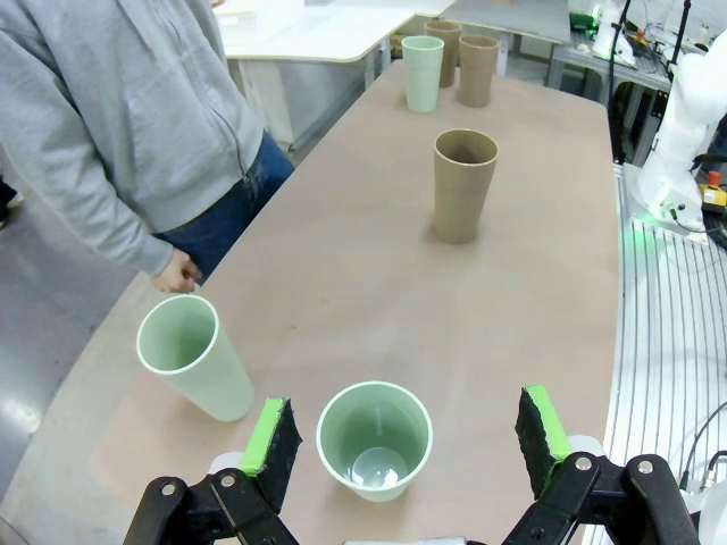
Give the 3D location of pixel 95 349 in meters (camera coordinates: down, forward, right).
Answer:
(0.316, 1.591, -1.225)

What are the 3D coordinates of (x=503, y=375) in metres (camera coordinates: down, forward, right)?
(0.119, 0.484, 0.173)

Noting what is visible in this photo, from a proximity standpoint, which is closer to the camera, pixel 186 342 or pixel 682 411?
pixel 186 342

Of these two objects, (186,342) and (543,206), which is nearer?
(186,342)

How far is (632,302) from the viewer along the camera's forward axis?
693mm

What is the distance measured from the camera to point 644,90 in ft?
5.694

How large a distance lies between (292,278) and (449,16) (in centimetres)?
172.9

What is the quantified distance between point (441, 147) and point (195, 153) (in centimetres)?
40.1

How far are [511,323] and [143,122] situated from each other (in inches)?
24.17

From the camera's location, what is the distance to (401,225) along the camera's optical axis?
2.146 feet

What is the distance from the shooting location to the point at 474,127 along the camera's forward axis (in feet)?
2.717

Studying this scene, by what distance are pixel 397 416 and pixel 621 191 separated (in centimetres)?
90.0

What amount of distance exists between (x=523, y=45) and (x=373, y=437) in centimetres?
363.2

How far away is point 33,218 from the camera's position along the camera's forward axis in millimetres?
2255

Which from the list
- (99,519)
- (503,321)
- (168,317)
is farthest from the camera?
(99,519)

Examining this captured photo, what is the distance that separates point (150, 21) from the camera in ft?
1.545

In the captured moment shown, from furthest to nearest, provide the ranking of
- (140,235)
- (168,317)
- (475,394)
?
(140,235)
(475,394)
(168,317)

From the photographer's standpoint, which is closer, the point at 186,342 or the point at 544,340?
the point at 186,342

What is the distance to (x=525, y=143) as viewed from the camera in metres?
0.787

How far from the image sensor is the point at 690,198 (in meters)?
0.761

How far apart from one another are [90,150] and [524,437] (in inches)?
25.54

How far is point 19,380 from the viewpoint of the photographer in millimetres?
1487

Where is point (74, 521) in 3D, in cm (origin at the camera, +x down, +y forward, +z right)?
(93.6, 110.8, -112.2)
